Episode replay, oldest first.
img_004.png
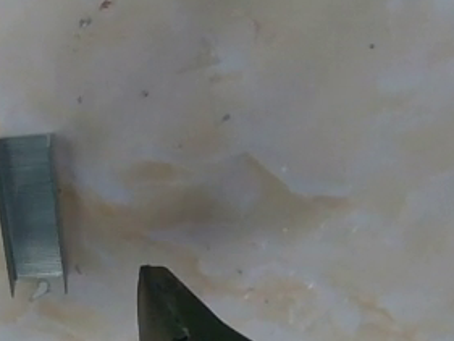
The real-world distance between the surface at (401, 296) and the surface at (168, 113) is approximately 7 centimeters.
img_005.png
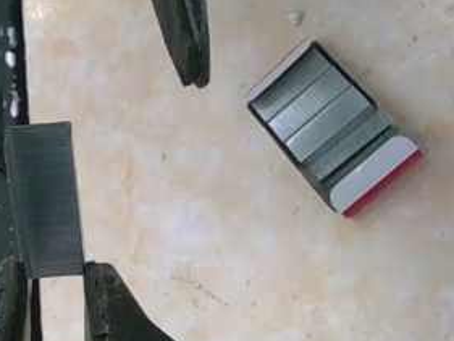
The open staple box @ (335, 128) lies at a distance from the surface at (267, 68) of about 5 centimeters.
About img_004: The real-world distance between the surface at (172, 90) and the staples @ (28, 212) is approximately 4 centimeters.
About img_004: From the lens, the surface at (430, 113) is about 16 centimeters away.
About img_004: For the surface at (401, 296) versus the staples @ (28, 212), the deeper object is the surface at (401, 296).
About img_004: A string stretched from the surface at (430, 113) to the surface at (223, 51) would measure 5 centimeters.
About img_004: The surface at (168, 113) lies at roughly 15 centimeters from the camera.
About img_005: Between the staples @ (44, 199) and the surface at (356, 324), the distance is 18 centimeters.
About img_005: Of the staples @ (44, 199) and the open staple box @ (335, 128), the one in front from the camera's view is the staples.
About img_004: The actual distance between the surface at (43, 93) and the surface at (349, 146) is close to 7 centimeters.
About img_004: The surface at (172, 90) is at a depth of 15 centimeters.
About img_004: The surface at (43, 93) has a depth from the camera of 14 centimeters.
